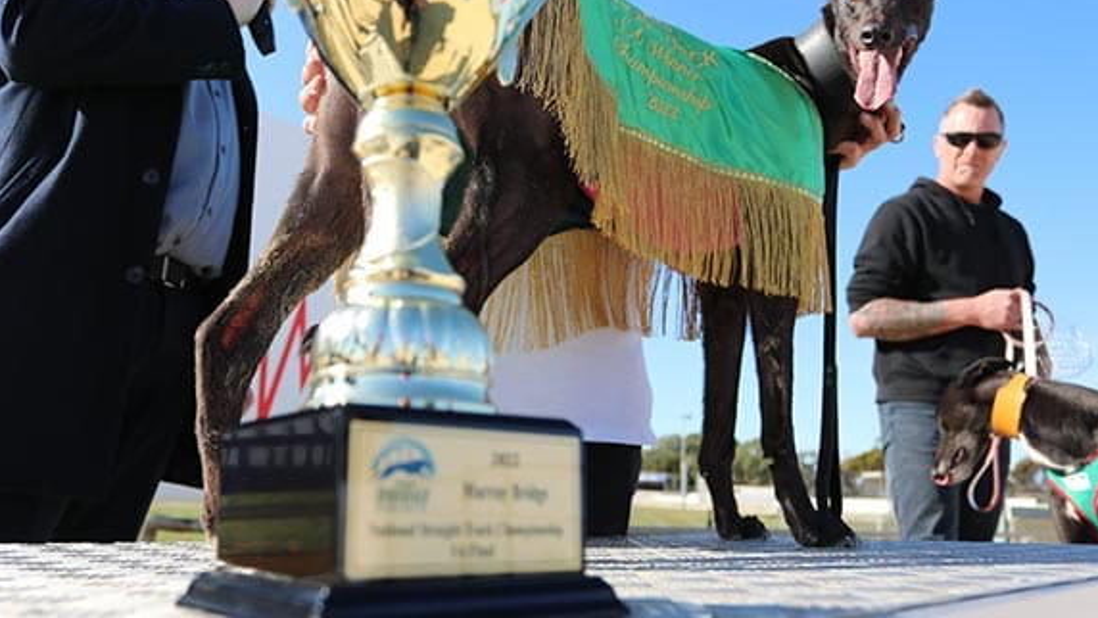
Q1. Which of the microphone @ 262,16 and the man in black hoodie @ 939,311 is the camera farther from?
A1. The man in black hoodie

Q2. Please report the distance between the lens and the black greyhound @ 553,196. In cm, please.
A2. Approx. 204.0 centimetres

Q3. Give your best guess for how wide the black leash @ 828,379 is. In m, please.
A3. Approx. 0.019 metres

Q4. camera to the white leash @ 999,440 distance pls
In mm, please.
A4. Approx. 3283 millimetres

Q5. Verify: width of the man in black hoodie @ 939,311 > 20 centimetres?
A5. Yes

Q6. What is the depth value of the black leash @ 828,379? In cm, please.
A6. Approx. 232.5 centimetres

